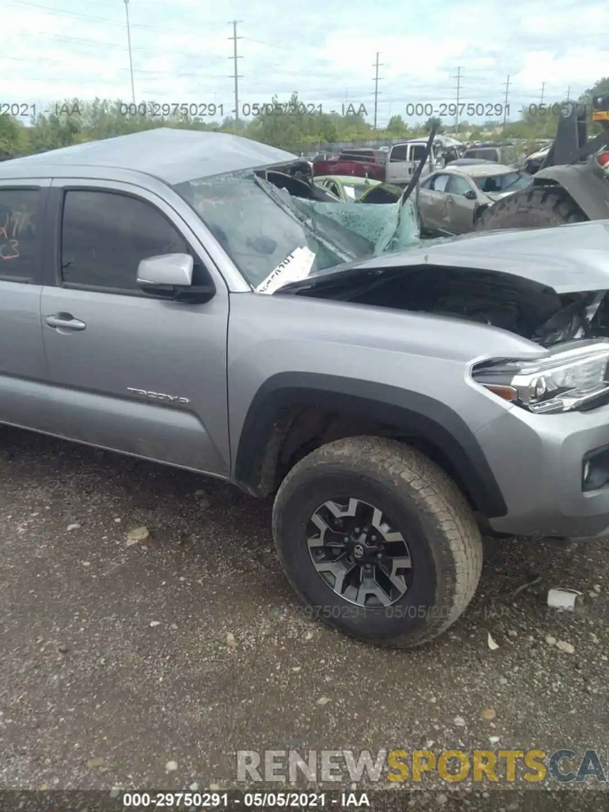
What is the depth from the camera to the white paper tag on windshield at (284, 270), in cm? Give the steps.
Edges: (259, 293), (308, 247)
Actual span across the line of sight: about 30.9 cm
Apparent span = sqrt((308 - 259)^2 + (293 - 247)^2) = 67 px
Focal length: about 750 px
Distance from the camera = focal length * actual span / apparent span = 750 * 30.9 / 67 = 345.9 cm
